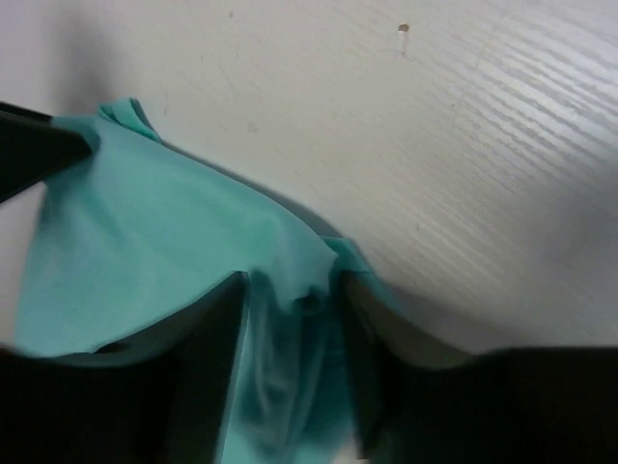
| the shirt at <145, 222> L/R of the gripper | left |
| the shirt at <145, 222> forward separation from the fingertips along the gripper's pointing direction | 5.2 centimeters |
